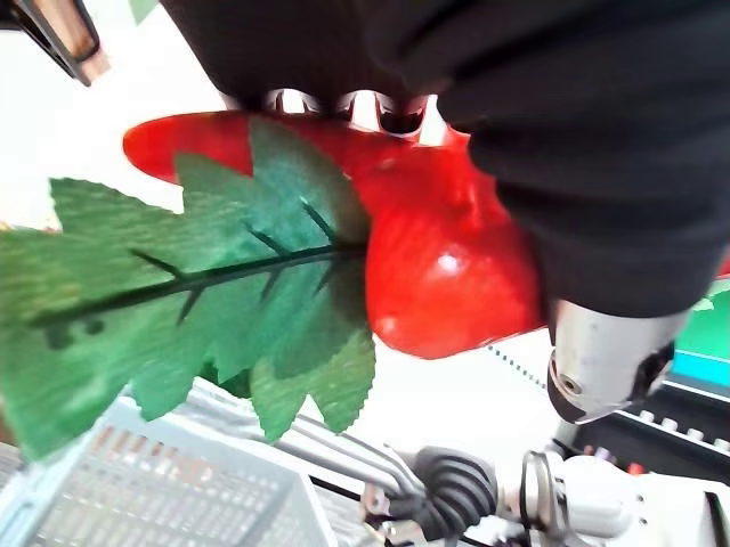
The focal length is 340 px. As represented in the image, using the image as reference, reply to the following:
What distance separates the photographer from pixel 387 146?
10.2cm

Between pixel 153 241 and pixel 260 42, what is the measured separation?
1.94 inches

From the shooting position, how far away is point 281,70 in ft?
0.28

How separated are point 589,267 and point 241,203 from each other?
0.07 m

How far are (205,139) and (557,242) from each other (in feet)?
0.34

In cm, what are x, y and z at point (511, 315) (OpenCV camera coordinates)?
(3.4, 0.8, 8.6)

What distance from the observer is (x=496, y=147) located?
0.06m

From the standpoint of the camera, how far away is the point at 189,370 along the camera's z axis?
85mm

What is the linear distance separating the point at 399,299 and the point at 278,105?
73 millimetres

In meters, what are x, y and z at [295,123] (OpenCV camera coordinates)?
(-0.024, -0.049, 0.106)

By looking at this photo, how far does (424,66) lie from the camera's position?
6.0cm

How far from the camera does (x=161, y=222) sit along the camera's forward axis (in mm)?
76

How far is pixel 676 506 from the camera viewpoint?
287 mm

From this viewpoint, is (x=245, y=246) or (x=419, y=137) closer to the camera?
(x=245, y=246)

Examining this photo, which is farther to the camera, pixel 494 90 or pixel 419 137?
pixel 419 137

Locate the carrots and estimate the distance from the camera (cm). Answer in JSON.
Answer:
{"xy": [444, 268], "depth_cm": 7.9}

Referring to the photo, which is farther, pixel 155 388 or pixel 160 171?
pixel 160 171

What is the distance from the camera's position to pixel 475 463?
0.944ft
